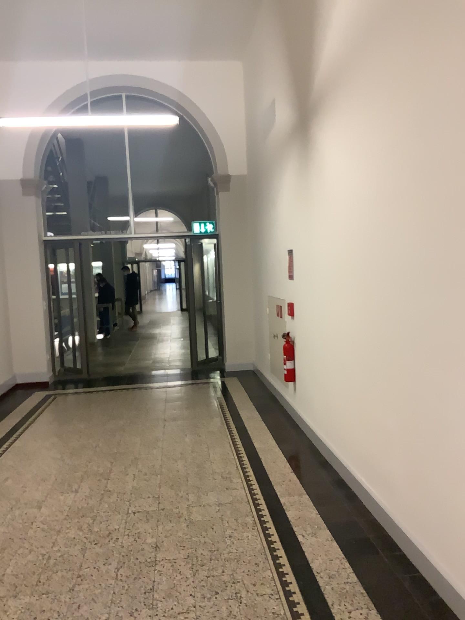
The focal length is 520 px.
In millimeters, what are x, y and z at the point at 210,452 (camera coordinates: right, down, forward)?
(-176, 1265, 4383)

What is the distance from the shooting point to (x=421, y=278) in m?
2.47

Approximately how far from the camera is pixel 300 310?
4.82 m

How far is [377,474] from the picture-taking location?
3.15 metres

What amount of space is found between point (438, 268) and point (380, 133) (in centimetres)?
95

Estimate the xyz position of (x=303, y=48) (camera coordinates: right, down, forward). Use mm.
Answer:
(593, -2121, 4320)

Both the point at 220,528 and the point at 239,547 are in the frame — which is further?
the point at 220,528

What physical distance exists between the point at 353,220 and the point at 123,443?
2849mm

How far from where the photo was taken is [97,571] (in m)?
2.73

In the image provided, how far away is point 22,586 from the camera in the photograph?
8.63 ft

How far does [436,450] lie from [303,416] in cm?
259

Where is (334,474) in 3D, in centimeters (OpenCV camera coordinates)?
(76, 127, 384)

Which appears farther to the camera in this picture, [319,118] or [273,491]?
[319,118]

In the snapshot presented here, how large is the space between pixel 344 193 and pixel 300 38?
173 cm

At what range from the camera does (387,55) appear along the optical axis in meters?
2.71

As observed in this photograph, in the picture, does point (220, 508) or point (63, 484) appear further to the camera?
point (63, 484)

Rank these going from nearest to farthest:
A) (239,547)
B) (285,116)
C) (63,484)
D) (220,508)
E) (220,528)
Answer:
(239,547)
(220,528)
(220,508)
(63,484)
(285,116)

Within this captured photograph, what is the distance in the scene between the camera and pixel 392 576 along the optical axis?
2.55 meters

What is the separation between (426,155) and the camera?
7.70ft

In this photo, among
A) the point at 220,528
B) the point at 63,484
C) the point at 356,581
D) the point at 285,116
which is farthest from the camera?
the point at 285,116

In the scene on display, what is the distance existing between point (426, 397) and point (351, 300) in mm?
1134

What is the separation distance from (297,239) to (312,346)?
987mm

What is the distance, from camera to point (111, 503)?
11.5 feet
